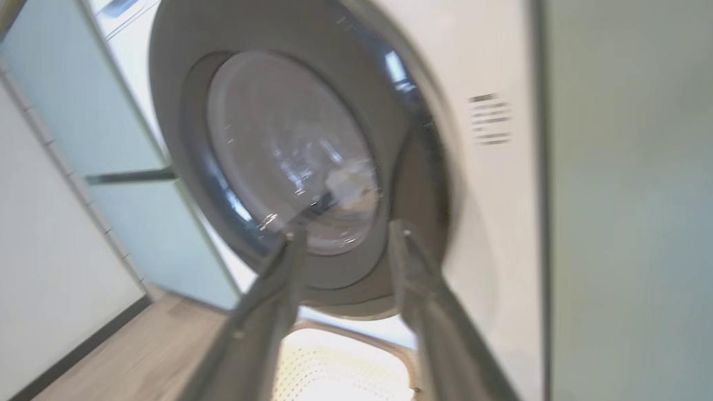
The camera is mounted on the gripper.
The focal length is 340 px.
> Estimate the real-world distance between the point at (245,81) and the point at (642,375).
a. 54 centimeters b. 31 centimeters
a.
> The point at (612,123) and the point at (599,201): distance?
a. 7 centimeters b. 12 centimeters c. 21 centimeters
a.
> For this photo, is the point at (245,81) or the point at (697,151) closer to the camera?
a. the point at (697,151) b. the point at (245,81)
a.
> Report the point-to-point distance between the point at (575,110) and the point at (298,183).
a. 9 centimeters b. 31 centimeters c. 21 centimeters d. 14 centimeters
b.
> Tell me if the point at (575,110) is farther away than the point at (298,183).
a. Yes b. No
b.
> What is the distance between the camera and the point at (599,201)?
a. 13 centimeters b. 27 centimeters c. 56 centimeters d. 6 centimeters
b.
> Between the point at (642,375) and the point at (612,123), which is at greater depth?
a. the point at (612,123) b. the point at (642,375)
b.
